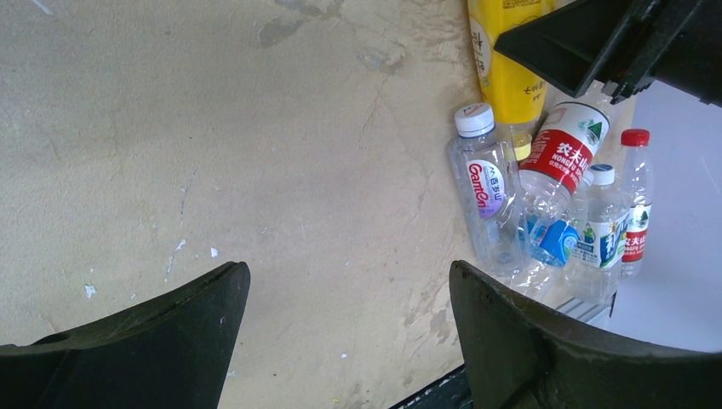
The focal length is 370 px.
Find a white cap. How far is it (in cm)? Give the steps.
Position in the image: (474, 115)
Edges: (456, 125), (493, 115)
Apparent size = √((493 − 456)² + (125 − 115)²) = 38 px
Actual size ≈ 3.1 cm
Depth = focal length × actual size ÷ apparent size = 370 × 3.1 ÷ 38 = 30.2 cm
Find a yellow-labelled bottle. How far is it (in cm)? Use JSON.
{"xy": [512, 87], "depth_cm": 30.9}
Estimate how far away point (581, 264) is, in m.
0.505
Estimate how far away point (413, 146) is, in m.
0.325
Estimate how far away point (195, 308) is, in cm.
10.0
